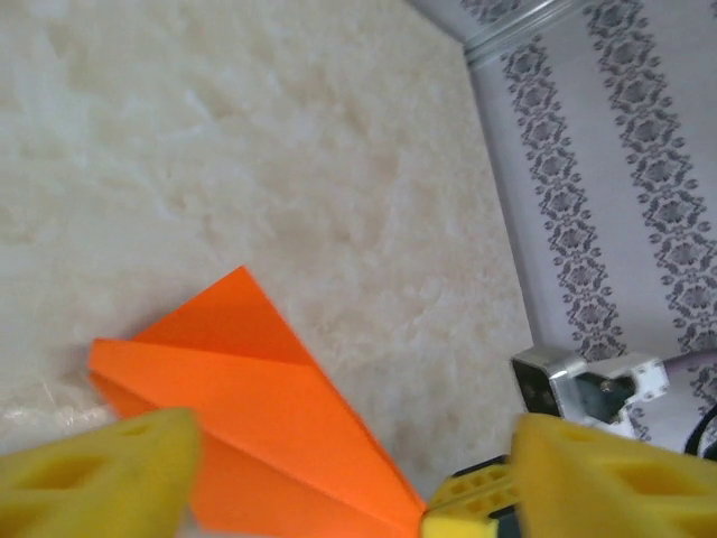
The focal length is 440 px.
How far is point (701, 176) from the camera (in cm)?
57.4
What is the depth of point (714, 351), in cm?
56.8
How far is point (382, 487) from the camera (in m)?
0.217
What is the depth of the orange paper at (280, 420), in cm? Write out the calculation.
Actual span: about 7.6 cm
Edges: (198, 483), (329, 383)
Span in pixels = sqrt((329 - 198)^2 + (483 - 383)^2) = 165 px
Distance from the camera = focal length * actual span / span in pixels = 440 * 7.6 / 165 = 20.3 cm
